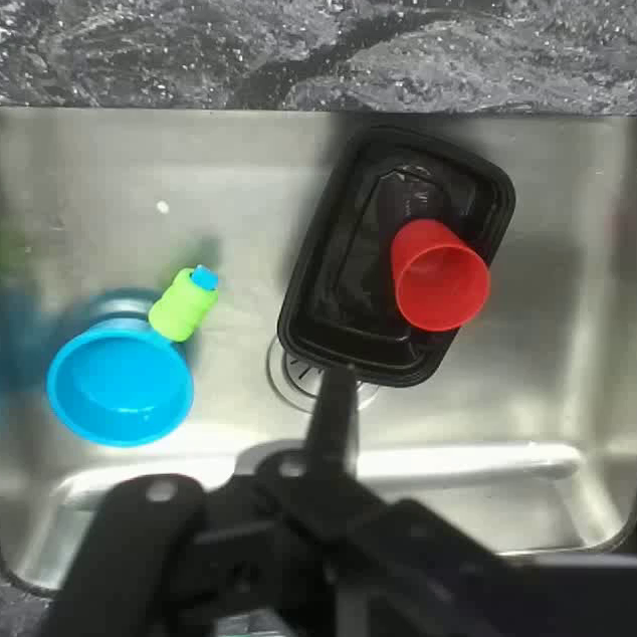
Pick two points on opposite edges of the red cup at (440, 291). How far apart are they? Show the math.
Real size: about 9.0 cm
Opposite edges: (440, 222), (440, 331)
Apparent size = 331 - 222 = 109 px
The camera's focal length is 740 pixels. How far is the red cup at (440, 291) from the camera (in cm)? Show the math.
Depth = focal length * real size / apparent size = 740 * 9.0 / 109 = 61.1 cm
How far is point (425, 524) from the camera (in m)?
0.094
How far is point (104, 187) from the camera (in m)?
0.598
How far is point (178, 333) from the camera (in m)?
0.637
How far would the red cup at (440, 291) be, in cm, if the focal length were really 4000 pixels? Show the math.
Depth = focal length * real size / apparent size = 4000 * 9.0 / 109 = 330.3 cm
